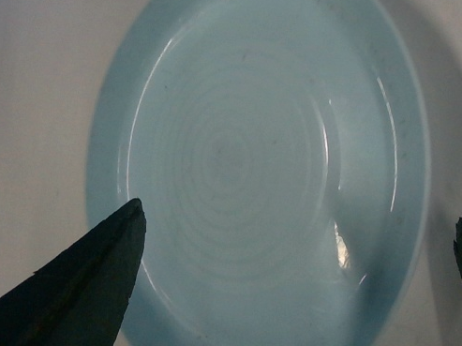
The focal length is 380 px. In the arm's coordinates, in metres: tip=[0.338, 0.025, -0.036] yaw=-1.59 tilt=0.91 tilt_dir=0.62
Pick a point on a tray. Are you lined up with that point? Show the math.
Tray: pixel (260, 150)
Spot straight below the gripper: (356, 210)
Gap right in the picture ≈ -0.042 m
Gap up in the picture ≈ 0.023 m
Picture right, in the arm's axes = (cos(yaw), sin(yaw)) = (cos(-1.59), sin(-1.59)) = (-0.019, -1.000)
Picture up, in the arm's axes = (-sin(yaw), cos(yaw)) = (1.000, -0.019)
Move = gap right × picture right + gap up × picture up = -0.042 × (-0.019, -1.000) + 0.023 × (1.000, -0.019) = (0.024, 0.042) m
Goal = tip + move = (0.338, 0.025) + (0.024, 0.042) = (0.362, 0.067) m
Distance to move = √(0.024² + 0.042²) = 0.048 m
Lined up (within 0.02 m)? 0.048 ≥ 0.02, so no
